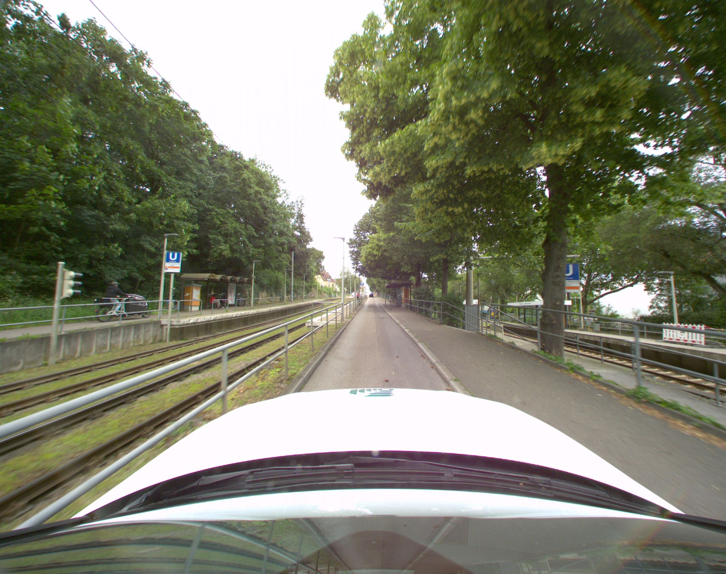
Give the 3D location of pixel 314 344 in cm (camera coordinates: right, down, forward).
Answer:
(-145, 160, 741)

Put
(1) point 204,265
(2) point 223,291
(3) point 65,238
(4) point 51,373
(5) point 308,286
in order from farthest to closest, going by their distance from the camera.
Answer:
(5) point 308,286, (2) point 223,291, (1) point 204,265, (3) point 65,238, (4) point 51,373

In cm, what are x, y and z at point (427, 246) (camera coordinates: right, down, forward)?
(299, -193, 1359)

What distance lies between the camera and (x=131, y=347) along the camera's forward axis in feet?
37.0

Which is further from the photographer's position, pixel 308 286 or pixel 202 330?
pixel 308 286

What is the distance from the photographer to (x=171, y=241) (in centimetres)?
1902

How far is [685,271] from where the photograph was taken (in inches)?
835

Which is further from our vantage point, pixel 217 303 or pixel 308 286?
pixel 308 286

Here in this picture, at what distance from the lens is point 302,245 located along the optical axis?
45.4 meters

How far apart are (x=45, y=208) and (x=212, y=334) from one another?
8.81 metres

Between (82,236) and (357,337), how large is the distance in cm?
1603

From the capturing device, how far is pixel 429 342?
23.9ft

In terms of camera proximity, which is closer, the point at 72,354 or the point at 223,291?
the point at 72,354

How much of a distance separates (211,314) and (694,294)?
162 feet

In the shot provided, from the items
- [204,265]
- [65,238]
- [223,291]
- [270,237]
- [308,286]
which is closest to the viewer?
[65,238]

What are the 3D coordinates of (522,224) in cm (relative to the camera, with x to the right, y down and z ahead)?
(444, -174, 781)

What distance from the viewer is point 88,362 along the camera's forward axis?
28.5 ft

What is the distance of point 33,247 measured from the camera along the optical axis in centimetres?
1387

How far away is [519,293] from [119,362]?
67531mm

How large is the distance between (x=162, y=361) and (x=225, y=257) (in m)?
17.8

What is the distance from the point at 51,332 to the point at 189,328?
5592 mm

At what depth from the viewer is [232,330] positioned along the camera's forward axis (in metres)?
18.0

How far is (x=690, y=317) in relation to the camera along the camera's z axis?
25740 mm
